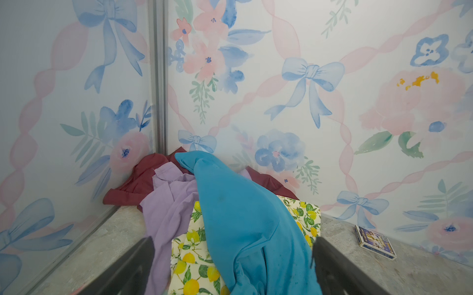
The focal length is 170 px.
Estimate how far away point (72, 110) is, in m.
0.302
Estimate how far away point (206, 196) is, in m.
0.326
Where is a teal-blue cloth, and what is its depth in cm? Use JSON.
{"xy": [253, 261], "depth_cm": 28.9}
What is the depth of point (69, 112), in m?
0.297
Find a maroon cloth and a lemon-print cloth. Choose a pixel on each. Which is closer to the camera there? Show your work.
Maroon cloth: at (263, 179), depth ~ 53.8 cm
Lemon-print cloth: at (196, 278), depth ~ 24.6 cm
Comparison: 24.6 < 53.8
Closer: lemon-print cloth
